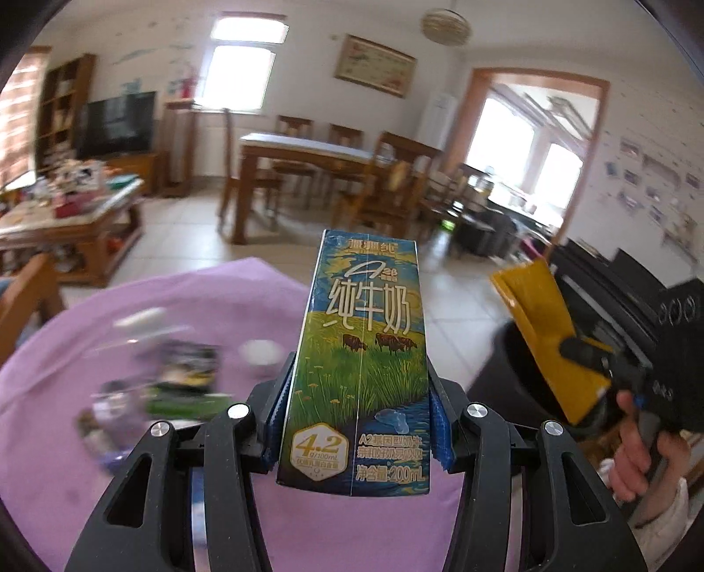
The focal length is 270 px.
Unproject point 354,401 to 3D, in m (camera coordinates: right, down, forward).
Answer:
(0.000, 0.035, 0.085)

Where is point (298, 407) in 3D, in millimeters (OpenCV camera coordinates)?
(-18, 37, 83)

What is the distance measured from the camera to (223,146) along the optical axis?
2562mm

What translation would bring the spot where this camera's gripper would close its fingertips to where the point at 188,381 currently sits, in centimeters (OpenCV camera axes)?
(-16.4, 5.2, 9.5)

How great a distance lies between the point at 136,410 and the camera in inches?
6.95

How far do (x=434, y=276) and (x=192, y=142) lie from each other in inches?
111.02

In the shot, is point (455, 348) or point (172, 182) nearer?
point (455, 348)

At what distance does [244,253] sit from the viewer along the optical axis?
1.785 meters

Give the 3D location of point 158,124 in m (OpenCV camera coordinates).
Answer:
(-2.120, -1.841, 1.938)

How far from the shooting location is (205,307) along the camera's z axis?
0.314 meters

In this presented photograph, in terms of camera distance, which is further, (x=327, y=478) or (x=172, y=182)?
(x=172, y=182)

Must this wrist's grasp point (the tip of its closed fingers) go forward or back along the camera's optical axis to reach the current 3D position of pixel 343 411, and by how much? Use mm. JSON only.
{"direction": "back", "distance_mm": 47}

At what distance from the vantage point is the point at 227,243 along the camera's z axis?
1844mm

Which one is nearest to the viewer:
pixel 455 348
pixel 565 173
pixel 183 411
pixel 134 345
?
pixel 183 411

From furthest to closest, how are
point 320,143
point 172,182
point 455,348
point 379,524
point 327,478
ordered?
point 172,182, point 320,143, point 455,348, point 379,524, point 327,478

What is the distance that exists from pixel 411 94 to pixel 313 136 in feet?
4.626

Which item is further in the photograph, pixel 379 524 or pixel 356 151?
pixel 356 151

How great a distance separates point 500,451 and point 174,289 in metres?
0.393

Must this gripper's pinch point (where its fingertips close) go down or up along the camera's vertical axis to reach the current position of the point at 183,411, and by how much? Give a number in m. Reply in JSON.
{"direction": "down", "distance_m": 0.070}

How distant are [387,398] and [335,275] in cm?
5.7

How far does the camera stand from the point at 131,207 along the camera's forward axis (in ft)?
4.797

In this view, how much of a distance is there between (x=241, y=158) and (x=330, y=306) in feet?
6.093

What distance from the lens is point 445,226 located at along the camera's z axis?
3.134 meters

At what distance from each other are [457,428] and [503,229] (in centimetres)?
330.3

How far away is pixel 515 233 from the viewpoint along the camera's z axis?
288.3 cm

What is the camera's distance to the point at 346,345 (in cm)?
9.8

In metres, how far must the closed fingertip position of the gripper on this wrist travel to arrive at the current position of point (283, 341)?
0.196
